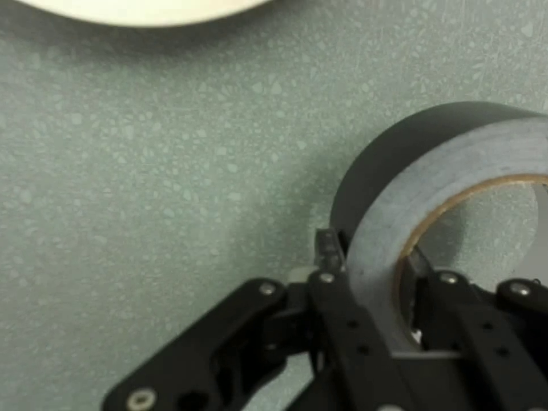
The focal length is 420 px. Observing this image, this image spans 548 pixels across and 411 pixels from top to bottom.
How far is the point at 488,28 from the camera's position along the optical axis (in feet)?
0.673

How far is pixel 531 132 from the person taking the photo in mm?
125

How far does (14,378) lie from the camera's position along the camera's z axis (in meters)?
0.287

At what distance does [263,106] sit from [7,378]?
0.826 ft

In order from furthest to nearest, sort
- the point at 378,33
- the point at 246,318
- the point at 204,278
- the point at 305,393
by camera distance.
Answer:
1. the point at 204,278
2. the point at 378,33
3. the point at 246,318
4. the point at 305,393

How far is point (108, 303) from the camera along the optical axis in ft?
0.868

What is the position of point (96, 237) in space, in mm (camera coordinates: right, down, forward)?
(-103, 19, 245)

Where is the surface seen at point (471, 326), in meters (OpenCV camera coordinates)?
(0.045, 0.028, 0.095)

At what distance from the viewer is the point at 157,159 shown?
0.745 feet

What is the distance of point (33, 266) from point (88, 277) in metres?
0.031

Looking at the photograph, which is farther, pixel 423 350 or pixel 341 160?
pixel 341 160

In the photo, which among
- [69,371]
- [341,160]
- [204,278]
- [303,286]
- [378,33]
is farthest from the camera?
[69,371]

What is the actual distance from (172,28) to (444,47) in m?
0.134

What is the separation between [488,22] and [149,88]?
0.171 meters

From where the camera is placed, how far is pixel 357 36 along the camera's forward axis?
205mm

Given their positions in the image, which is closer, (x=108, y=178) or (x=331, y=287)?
(x=331, y=287)

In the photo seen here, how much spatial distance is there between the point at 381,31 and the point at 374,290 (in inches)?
5.10

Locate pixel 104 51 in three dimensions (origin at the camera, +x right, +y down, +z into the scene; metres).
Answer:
(-0.082, -0.074, 0.204)

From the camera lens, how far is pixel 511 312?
0.376ft

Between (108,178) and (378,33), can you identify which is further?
(108,178)

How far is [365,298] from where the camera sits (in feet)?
0.485

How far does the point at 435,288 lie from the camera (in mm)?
120

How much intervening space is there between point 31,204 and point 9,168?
0.022 m
